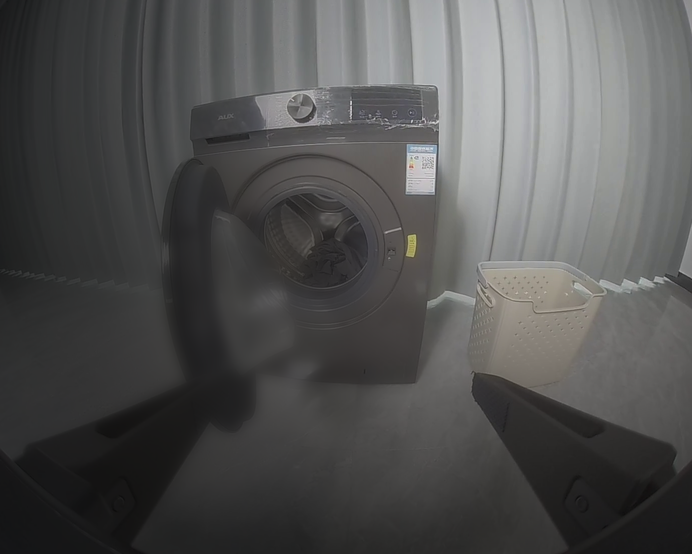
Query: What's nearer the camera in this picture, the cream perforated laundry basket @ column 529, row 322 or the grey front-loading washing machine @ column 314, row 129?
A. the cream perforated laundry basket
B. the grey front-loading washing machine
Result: B
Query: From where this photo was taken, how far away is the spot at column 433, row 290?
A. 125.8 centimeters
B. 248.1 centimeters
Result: A
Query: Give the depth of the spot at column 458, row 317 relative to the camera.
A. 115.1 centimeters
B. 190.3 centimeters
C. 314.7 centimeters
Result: A
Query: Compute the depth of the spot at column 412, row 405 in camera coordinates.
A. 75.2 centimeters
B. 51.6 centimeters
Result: A
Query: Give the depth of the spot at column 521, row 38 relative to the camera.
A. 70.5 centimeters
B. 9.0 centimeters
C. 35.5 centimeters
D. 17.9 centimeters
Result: A
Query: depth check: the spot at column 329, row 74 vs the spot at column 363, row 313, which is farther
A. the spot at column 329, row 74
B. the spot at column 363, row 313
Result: A
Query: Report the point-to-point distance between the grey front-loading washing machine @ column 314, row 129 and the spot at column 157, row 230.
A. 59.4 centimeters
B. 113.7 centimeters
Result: B
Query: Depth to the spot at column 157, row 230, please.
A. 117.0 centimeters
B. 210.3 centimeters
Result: A
